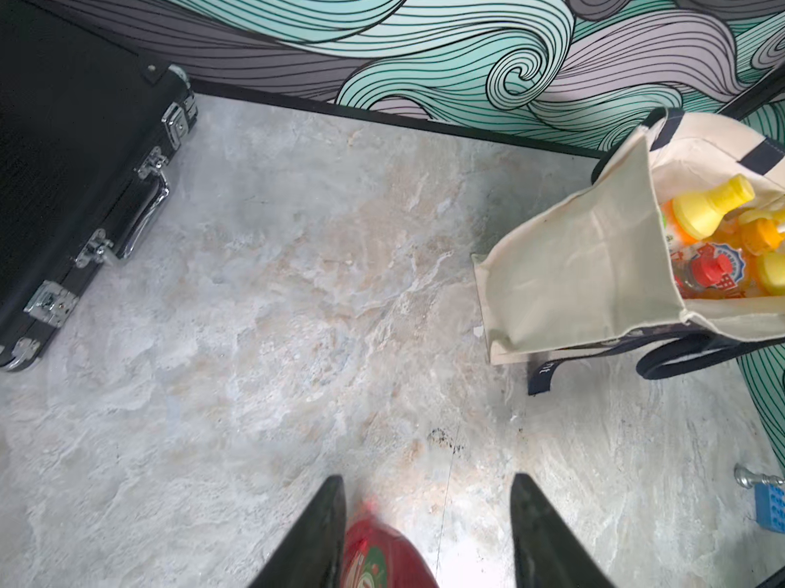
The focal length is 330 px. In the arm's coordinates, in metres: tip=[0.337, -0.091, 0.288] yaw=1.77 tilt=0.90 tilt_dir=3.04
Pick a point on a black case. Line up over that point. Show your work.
Black case: at (34, 174)
Where the gripper would land: (330, 453)
Gap right in the picture: about -0.261 m
Gap up in the picture: about 0.201 m
Picture right, in the arm's axes = (cos(yaw), sin(yaw)) = (cos(1.77), sin(1.77)) = (-0.198, 0.980)
Picture up, in the arm's axes = (-sin(yaw), cos(yaw)) = (-0.980, -0.198)
Move = gap right * picture right + gap up * picture up = -0.261 * (-0.198, 0.980) + 0.201 * (-0.980, -0.198) = (-0.145, -0.296) m
Target = tip + move = (0.337, -0.091) + (-0.145, -0.296) = (0.192, -0.387) m
Length of the move = sqrt((-0.145)^2 + (-0.296)^2) = 0.330 m
Lined up to begin with (within 0.02 m)? 0.330 >= 0.02, so no
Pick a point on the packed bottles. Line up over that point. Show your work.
Packed bottles: at (714, 204)
Where the gripper would land: (330, 453)
Gap right in the picture: about 0.346 m
Gap up in the picture: about 0.225 m
Picture right, in the arm's axes = (cos(yaw), sin(yaw)) = (cos(1.77), sin(1.77)) = (-0.198, 0.980)
Picture up, in the arm's axes = (-sin(yaw), cos(yaw)) = (-0.980, -0.198)
Move = gap right * picture right + gap up * picture up = 0.346 * (-0.198, 0.980) + 0.225 * (-0.980, -0.198) = (-0.289, 0.295) m
Target = tip + move = (0.337, -0.091) + (-0.289, 0.295) = (0.048, 0.204) m
Length of the move = sqrt((-0.289)^2 + 0.295^2) = 0.413 m
Lined up to begin with (within 0.02 m)? 0.413 >= 0.02, so no
